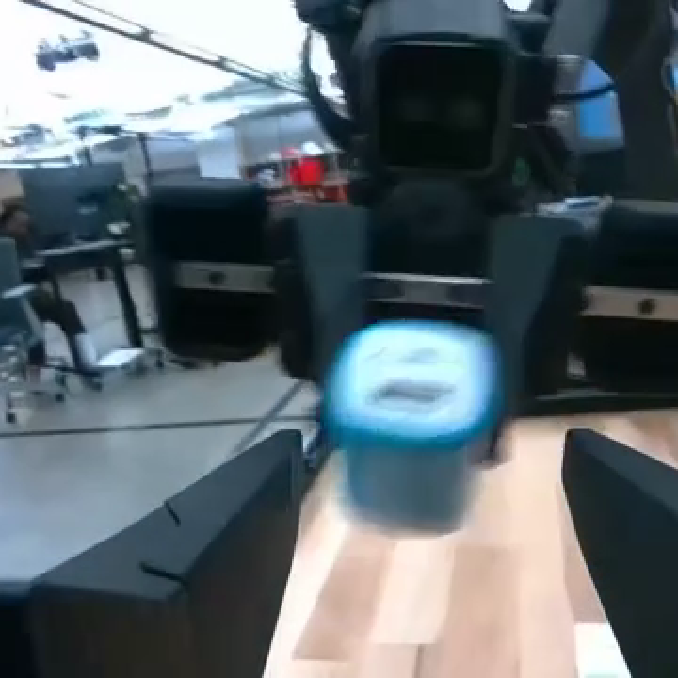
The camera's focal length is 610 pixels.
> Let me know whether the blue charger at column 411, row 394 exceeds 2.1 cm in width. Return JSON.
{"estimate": true}
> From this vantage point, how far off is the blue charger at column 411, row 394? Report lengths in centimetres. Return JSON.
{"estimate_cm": 11.5}
